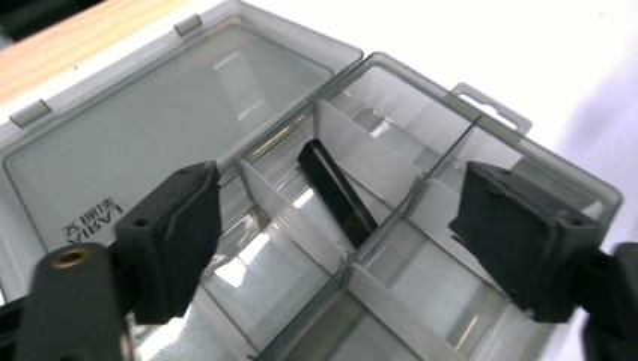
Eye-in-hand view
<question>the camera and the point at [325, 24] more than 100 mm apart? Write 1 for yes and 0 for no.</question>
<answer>1</answer>
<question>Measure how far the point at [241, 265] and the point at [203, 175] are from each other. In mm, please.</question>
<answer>81</answer>
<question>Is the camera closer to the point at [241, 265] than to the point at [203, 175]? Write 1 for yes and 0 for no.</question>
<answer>0</answer>
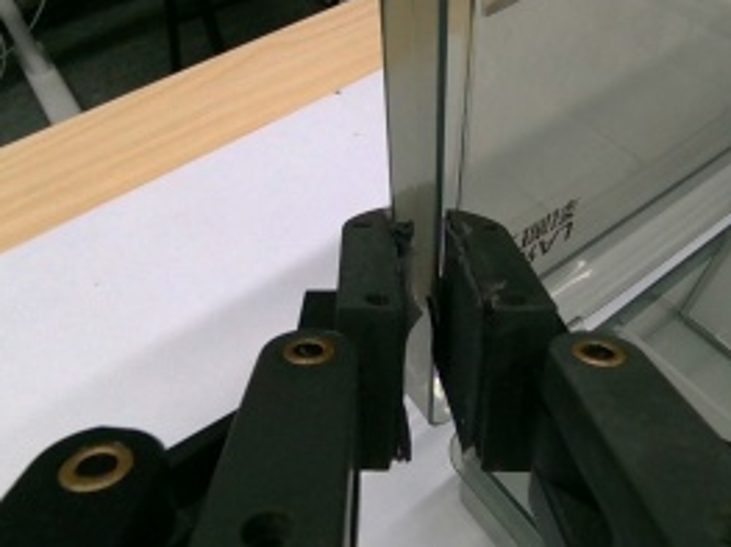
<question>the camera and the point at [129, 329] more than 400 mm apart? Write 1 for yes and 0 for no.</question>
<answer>0</answer>
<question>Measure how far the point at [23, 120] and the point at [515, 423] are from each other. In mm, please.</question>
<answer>1550</answer>
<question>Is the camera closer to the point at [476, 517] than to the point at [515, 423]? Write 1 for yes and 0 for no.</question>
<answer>0</answer>
